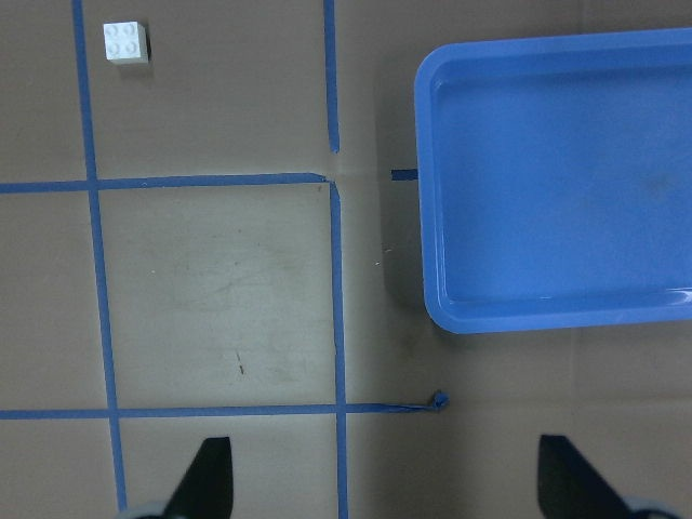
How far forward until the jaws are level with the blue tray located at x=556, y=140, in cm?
34.4 cm
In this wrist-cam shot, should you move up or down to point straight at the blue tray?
Up
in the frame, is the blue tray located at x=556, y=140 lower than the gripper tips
No
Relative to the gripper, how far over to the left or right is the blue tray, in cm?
18.6 cm to the right
